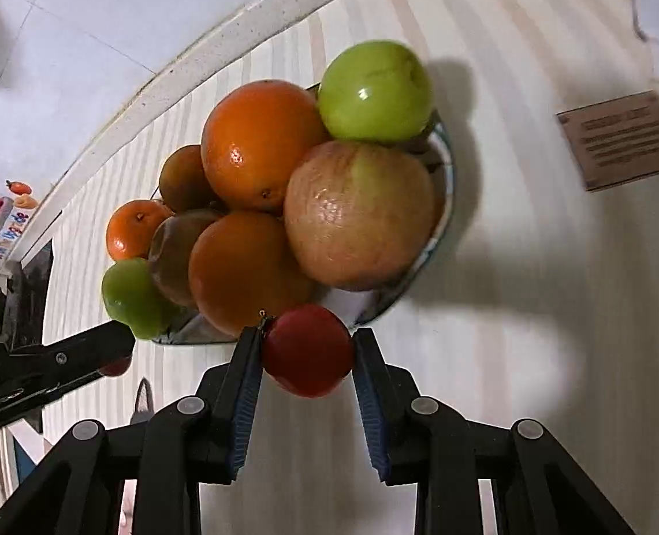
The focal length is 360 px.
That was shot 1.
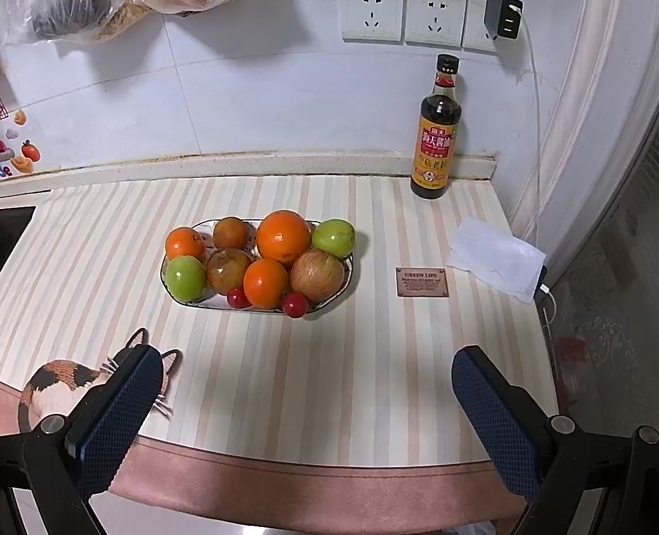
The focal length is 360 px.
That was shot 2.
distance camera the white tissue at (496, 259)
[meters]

roughly 0.483 m

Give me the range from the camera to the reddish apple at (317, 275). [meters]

roughly 0.425 m

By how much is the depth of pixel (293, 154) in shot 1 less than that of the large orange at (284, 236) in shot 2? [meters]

0.286 m

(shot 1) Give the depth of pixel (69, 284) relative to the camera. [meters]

roughly 0.453 m

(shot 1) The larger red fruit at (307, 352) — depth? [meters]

roughly 0.109 m

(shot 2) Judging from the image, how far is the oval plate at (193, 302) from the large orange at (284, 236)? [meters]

roughly 0.148 m

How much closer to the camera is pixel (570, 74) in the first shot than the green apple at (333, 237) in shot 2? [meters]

0.308 m

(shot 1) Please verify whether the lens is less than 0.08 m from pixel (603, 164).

no

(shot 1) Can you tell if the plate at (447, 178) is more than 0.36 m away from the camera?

no

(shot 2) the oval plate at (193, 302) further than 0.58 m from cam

no

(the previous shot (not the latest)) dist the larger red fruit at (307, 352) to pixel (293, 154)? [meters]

roughly 0.096 m

